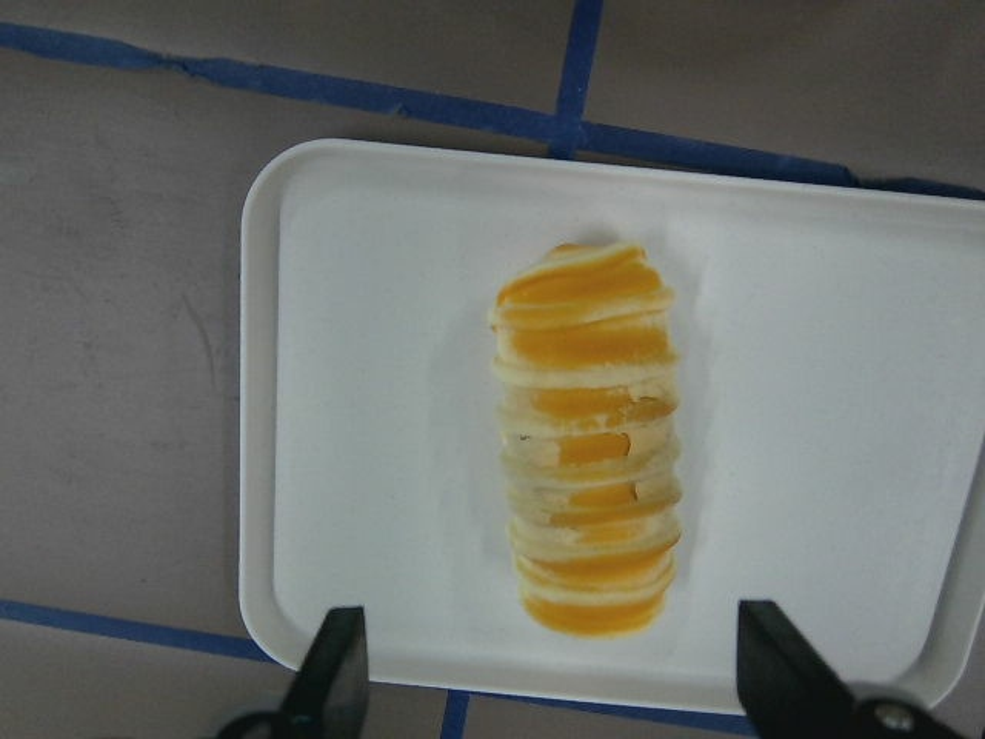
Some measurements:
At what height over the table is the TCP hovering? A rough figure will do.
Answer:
13 cm
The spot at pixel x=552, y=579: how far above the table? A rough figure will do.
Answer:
4 cm
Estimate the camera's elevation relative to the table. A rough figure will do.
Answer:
27 cm
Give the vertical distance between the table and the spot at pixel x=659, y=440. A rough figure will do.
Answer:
3 cm
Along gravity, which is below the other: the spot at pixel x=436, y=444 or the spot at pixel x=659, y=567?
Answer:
the spot at pixel x=436, y=444
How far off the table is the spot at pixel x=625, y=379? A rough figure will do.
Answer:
4 cm
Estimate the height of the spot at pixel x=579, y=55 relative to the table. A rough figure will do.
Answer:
0 cm
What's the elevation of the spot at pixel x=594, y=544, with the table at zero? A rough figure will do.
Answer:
4 cm
